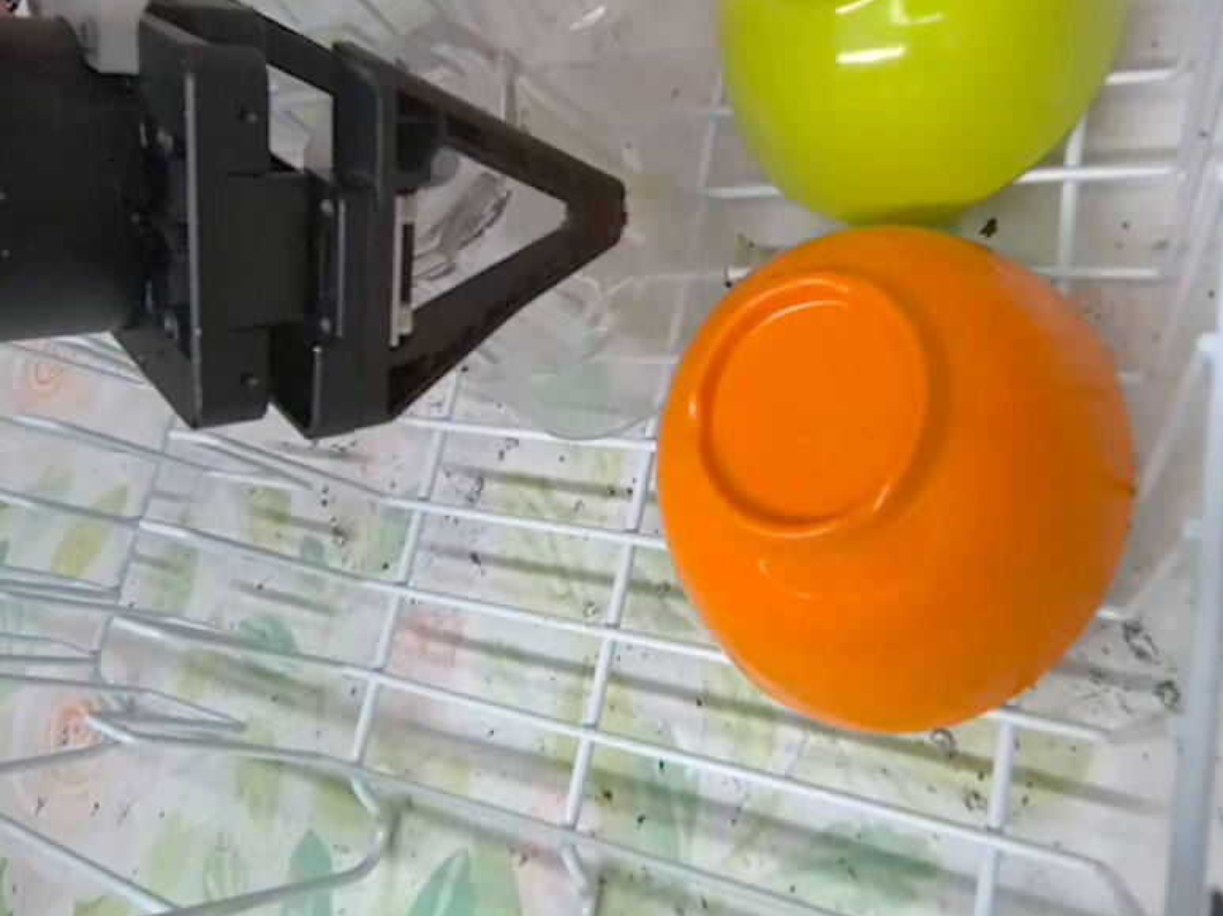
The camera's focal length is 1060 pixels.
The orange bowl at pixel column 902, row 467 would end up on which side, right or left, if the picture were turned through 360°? Right.
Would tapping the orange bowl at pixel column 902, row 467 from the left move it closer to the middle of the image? No.
